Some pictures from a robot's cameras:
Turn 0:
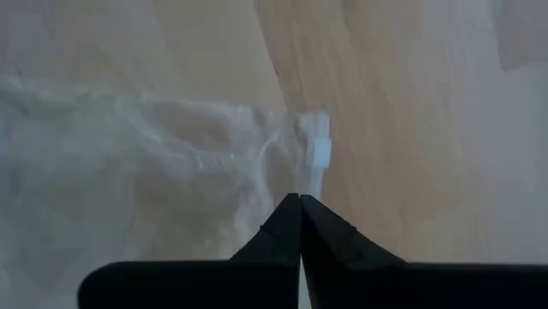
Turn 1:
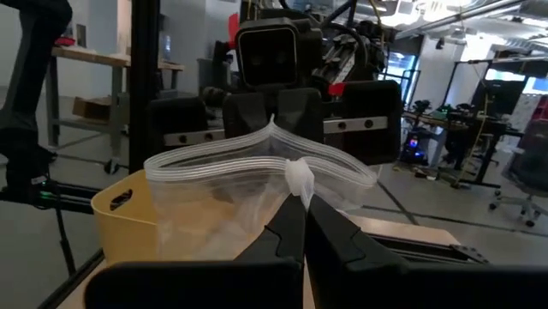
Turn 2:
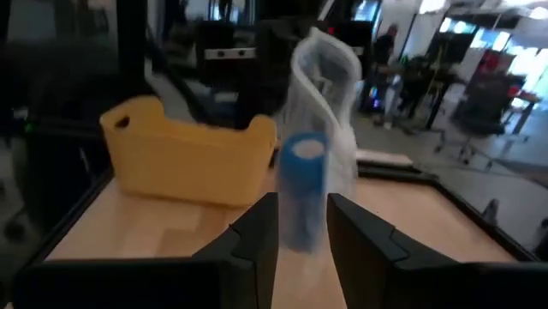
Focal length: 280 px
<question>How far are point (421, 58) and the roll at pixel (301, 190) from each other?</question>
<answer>4868 mm</answer>
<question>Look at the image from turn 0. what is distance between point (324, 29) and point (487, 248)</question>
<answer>159 mm</answer>
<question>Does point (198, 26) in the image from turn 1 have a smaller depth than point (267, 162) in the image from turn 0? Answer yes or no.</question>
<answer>no</answer>
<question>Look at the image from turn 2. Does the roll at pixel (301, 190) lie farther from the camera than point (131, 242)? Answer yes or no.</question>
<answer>no</answer>
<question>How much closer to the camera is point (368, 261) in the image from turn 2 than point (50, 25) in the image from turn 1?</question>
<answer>431 mm</answer>
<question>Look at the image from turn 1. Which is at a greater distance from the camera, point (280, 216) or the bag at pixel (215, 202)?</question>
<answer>the bag at pixel (215, 202)</answer>
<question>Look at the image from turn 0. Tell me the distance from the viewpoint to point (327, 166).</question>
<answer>142 mm</answer>
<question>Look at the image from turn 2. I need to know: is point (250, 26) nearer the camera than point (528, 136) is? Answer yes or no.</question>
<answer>yes</answer>
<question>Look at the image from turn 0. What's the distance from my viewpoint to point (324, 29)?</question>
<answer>137 mm</answer>
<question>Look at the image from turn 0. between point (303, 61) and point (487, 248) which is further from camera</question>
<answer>point (487, 248)</answer>
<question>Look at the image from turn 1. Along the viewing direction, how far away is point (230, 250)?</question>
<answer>143 mm</answer>
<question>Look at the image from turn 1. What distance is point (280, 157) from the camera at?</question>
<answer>134 mm</answer>
